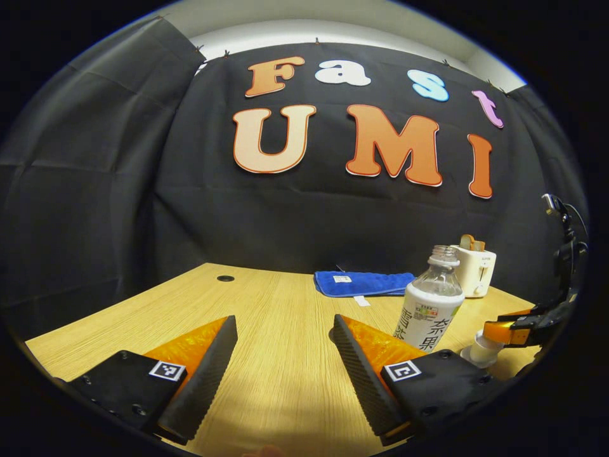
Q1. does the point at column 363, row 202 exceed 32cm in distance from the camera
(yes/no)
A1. yes

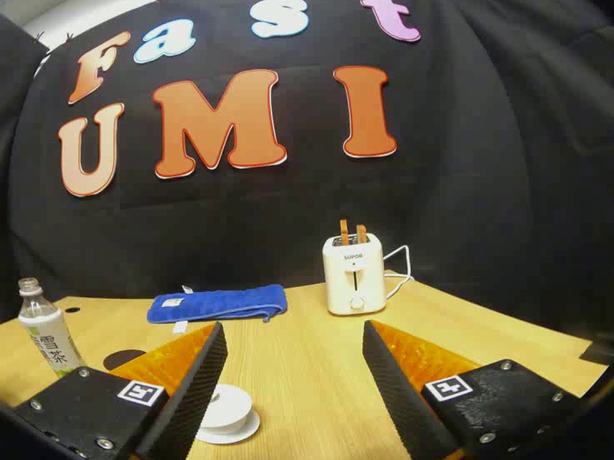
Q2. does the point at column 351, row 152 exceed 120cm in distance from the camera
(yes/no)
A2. no

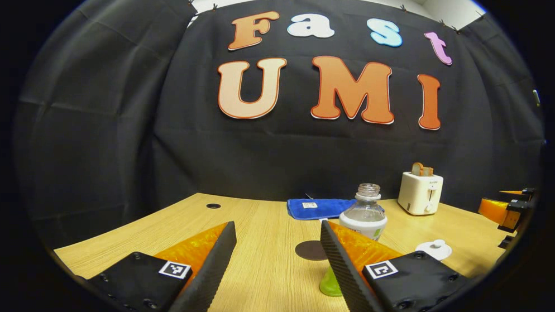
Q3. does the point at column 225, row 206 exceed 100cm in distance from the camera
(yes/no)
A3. no

